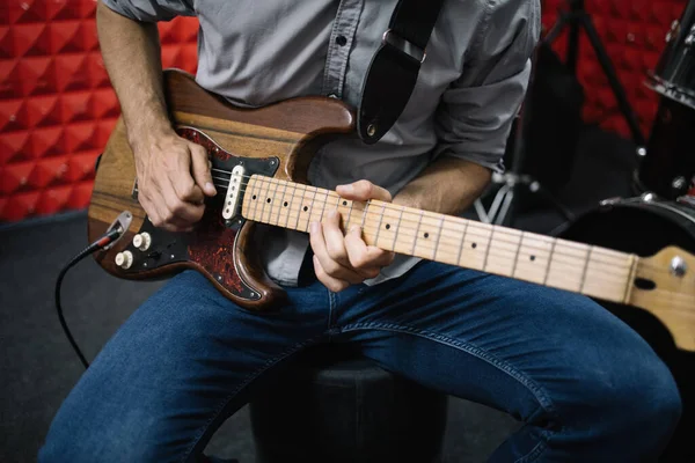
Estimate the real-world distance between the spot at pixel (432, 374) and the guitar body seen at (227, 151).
354 mm.

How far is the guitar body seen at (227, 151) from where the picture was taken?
1190 mm.

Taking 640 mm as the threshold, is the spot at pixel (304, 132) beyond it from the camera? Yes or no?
Yes.

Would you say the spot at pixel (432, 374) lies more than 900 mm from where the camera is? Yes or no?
Yes.

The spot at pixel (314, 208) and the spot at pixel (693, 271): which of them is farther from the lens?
The spot at pixel (314, 208).

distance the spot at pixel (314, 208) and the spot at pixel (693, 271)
393 mm.

